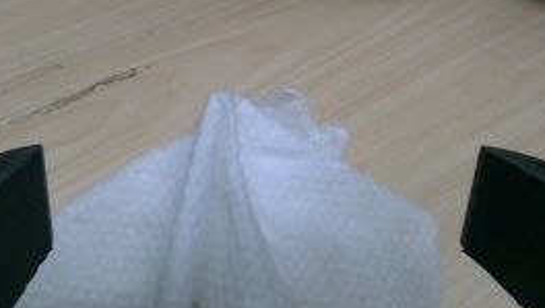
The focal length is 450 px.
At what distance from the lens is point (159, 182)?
14.6cm

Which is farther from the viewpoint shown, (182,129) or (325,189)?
(182,129)

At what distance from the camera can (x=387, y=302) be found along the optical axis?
150 mm

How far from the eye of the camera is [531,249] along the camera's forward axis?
0.277 ft

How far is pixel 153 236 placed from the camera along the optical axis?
138 mm

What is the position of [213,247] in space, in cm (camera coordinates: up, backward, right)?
(-2.7, -13.2, -1.8)

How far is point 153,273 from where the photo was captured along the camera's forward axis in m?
0.13

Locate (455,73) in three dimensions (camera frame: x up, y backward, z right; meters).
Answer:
(0.038, -0.219, 0.084)

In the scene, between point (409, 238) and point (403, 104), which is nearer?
point (409, 238)

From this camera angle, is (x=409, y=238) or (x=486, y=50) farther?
(x=486, y=50)

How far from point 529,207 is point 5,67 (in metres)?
0.21

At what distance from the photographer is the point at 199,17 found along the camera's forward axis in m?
0.23

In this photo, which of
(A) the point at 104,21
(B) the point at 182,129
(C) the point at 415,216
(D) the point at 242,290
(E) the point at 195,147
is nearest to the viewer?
(D) the point at 242,290

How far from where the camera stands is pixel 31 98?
7.50 inches

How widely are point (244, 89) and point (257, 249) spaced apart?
0.302ft

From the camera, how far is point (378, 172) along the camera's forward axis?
0.18m

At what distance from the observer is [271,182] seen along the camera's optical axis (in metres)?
0.16

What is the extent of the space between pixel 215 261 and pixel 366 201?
62 millimetres

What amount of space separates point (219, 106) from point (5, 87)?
117 millimetres

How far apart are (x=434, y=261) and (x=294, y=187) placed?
0.05 metres

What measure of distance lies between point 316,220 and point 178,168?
1.97 inches

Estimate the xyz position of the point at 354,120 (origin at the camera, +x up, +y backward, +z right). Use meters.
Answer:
(0.014, -0.197, 0.034)

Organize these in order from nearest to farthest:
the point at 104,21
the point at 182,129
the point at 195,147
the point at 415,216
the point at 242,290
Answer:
the point at 242,290
the point at 195,147
the point at 415,216
the point at 182,129
the point at 104,21
